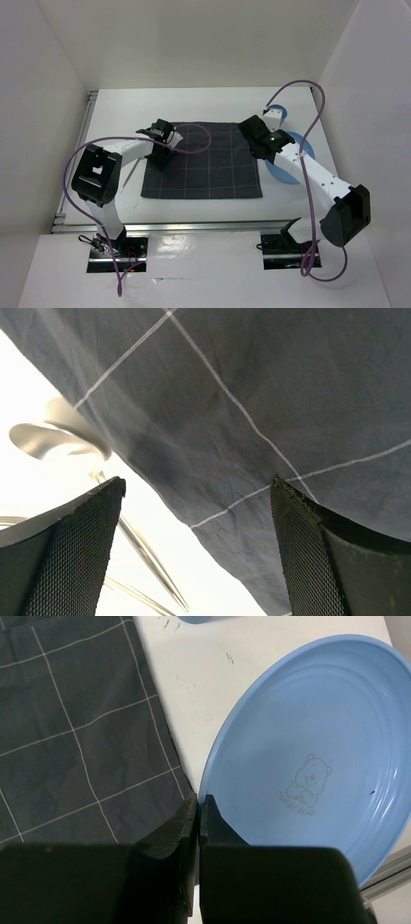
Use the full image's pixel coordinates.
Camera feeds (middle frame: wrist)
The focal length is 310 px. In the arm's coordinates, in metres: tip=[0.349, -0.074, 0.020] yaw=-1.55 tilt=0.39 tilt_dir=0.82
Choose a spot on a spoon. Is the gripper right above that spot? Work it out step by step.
Spoon: pixel (47, 438)
Where the gripper would land: (198, 474)
Offset right in the image ≈ -0.077 m
Offset up in the image ≈ 0.015 m
Image right, in the arm's axes = (cos(yaw), sin(yaw)) = (cos(-1.55), sin(-1.55)) = (0.021, -1.000)
Image up, in the arm's axes = (-sin(yaw), cos(yaw)) = (1.000, 0.021)
Move = offset right · image right + offset up · image up = -0.077 · (0.021, -1.000) + 0.015 · (1.000, 0.021) = (0.013, 0.077) m
Goal = tip + move = (0.349, -0.074) + (0.013, 0.077) = (0.362, 0.003) m
Length of the move = √(0.013² + 0.077²) = 0.078 m
Lined up (within 0.02 m)? 0.078 ≥ 0.02, so no
